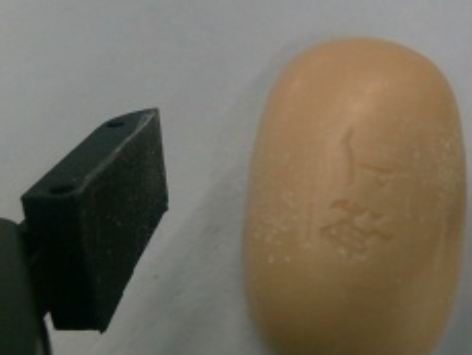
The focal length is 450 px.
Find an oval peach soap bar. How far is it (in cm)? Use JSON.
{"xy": [354, 237], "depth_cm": 10.6}
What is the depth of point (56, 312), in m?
0.076
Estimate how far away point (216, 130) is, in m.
0.142
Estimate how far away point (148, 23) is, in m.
0.150
